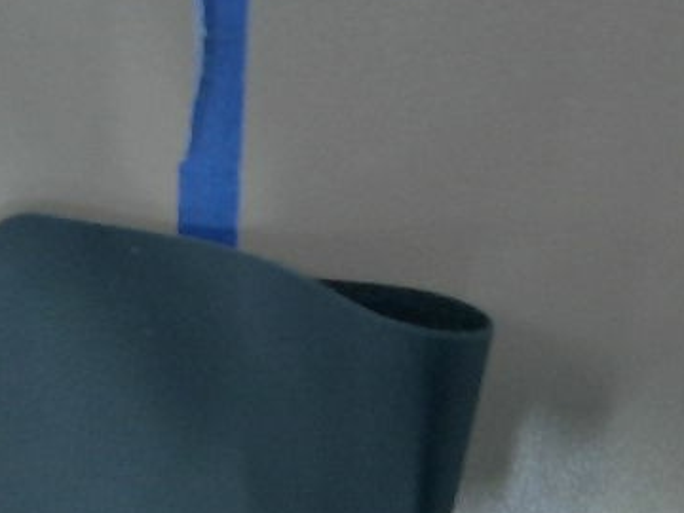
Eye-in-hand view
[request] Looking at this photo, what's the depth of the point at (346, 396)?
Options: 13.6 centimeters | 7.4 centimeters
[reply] 13.6 centimeters
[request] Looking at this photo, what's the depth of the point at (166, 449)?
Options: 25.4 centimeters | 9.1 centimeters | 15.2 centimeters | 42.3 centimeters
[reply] 15.2 centimeters
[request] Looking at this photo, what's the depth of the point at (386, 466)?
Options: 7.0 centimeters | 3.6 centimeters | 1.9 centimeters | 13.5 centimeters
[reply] 13.5 centimeters
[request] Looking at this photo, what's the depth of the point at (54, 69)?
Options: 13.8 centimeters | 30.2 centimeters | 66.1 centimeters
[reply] 13.8 centimeters
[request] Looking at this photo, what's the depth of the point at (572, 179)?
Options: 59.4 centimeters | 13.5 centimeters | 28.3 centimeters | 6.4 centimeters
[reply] 13.5 centimeters
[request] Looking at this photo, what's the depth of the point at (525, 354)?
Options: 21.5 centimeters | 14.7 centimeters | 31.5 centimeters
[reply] 14.7 centimeters
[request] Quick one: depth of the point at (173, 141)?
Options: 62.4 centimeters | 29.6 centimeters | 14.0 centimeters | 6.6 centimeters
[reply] 14.0 centimeters
